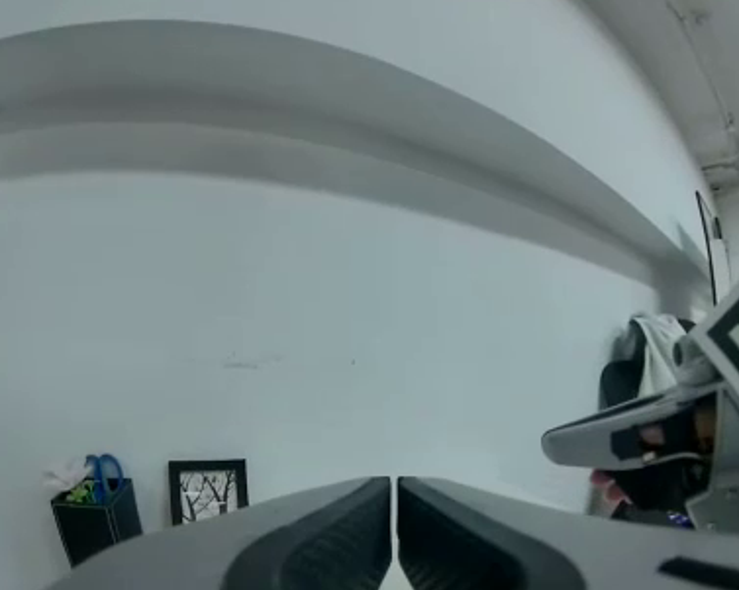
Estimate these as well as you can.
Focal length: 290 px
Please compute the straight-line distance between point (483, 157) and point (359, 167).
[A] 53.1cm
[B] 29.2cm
B
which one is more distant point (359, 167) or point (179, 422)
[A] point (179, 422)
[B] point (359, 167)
B
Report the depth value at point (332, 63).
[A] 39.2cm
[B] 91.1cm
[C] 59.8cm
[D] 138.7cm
A
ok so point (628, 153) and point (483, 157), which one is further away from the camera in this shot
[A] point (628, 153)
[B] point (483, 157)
A
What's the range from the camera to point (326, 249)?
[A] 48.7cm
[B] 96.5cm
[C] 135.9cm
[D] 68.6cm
A
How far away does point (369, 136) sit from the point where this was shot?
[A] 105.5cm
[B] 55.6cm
B
